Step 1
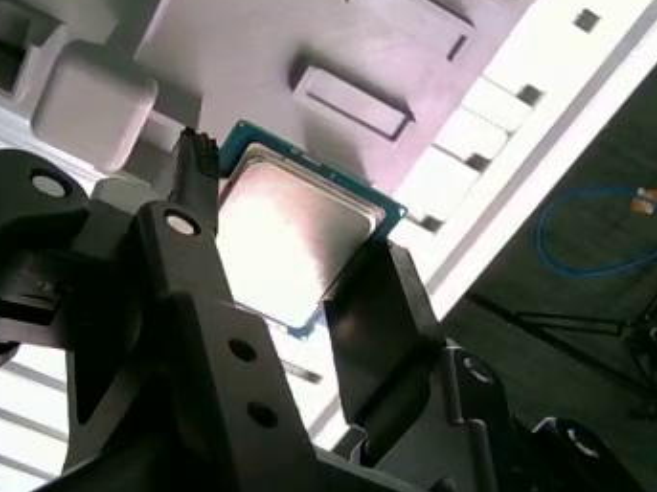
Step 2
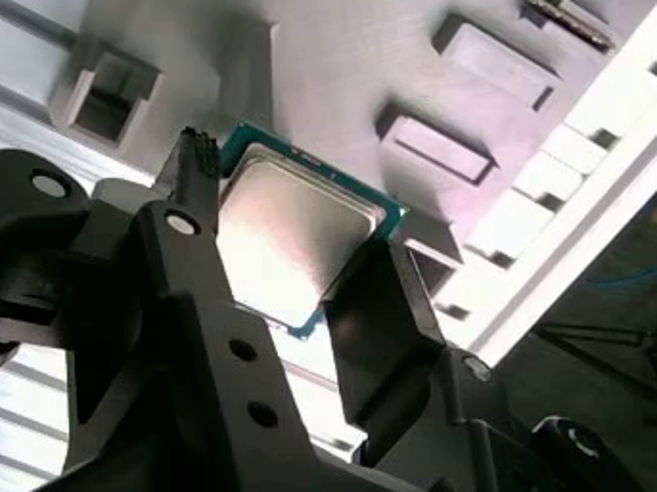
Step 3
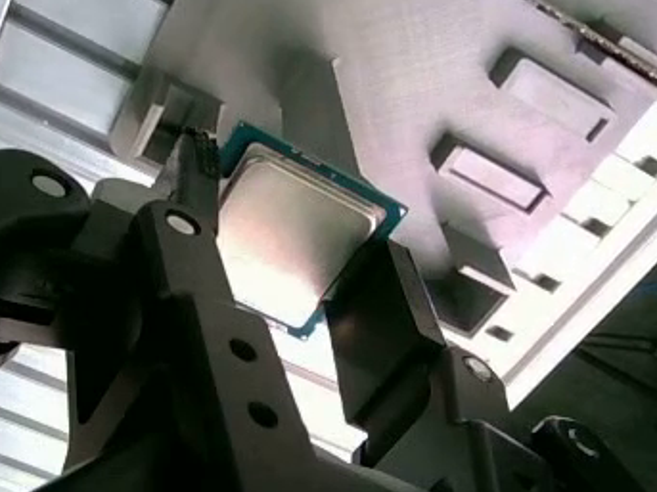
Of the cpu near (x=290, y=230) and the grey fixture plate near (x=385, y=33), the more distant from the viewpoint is the grey fixture plate.
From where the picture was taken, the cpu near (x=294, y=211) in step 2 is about 154mm away.
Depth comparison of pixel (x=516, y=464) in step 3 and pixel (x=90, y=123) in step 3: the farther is pixel (x=90, y=123) in step 3.
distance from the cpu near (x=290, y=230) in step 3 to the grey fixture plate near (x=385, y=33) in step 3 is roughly 218mm
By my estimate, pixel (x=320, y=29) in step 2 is 345mm from the camera.
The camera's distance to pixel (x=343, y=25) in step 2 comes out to 345mm.
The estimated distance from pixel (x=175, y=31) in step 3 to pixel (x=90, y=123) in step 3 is 64mm.
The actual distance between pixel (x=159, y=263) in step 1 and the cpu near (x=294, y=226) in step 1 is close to 58mm.
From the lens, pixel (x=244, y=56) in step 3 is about 347mm away.
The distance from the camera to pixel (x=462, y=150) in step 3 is 371mm.
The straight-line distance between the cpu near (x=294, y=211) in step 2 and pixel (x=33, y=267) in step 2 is 61mm.
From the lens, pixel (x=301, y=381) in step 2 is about 459mm away.
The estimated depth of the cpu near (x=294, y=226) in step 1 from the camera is 159mm.
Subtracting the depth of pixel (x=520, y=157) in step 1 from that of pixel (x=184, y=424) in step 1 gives -312mm.
